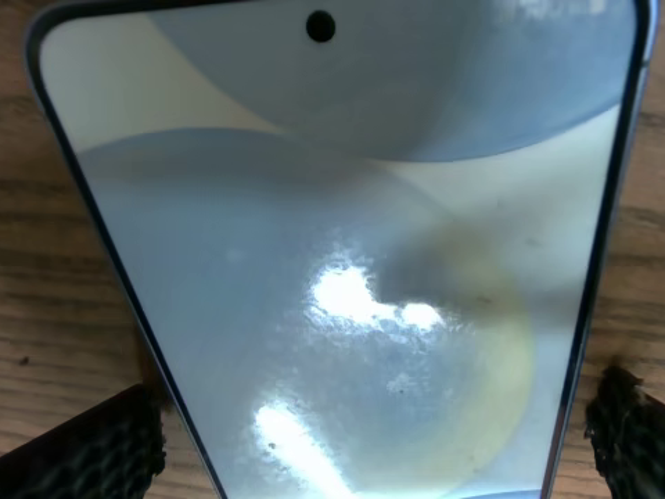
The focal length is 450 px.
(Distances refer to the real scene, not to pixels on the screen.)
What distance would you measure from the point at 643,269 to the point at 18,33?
0.337 ft

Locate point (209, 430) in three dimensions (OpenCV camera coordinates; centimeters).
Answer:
(-2.5, 3.6, 9.2)

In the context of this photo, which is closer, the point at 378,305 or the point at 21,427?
the point at 378,305

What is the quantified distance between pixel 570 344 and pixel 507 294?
16mm

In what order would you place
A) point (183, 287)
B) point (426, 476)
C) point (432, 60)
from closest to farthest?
point (432, 60)
point (183, 287)
point (426, 476)

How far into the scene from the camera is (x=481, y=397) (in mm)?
81

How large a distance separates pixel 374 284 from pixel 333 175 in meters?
0.019

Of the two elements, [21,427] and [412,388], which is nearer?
[412,388]

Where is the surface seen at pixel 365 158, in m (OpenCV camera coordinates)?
(0.004, -0.012, 0.060)

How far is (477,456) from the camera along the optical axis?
0.296 feet

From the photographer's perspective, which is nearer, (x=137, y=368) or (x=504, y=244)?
(x=504, y=244)

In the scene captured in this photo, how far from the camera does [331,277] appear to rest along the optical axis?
0.070m

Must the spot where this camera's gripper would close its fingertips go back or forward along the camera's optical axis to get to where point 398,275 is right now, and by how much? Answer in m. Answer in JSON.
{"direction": "back", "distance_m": 0.026}

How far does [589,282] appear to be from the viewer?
2.64 inches

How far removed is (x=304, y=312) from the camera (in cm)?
7.4

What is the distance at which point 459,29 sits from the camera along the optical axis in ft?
0.166

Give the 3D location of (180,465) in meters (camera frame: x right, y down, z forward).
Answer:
(-0.037, 0.053, 0.114)

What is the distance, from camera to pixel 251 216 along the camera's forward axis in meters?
0.066

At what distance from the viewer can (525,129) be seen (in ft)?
0.182

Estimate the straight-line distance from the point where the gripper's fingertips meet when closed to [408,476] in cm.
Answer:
1.8

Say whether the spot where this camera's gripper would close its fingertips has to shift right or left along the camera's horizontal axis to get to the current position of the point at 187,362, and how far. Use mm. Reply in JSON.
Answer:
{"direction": "left", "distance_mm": 32}

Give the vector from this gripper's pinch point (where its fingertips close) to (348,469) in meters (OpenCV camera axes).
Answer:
(-0.003, 0.013, 0.000)

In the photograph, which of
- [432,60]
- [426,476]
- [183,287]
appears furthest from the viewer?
[426,476]

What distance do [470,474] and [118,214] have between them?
0.277 feet

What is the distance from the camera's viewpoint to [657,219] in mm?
69
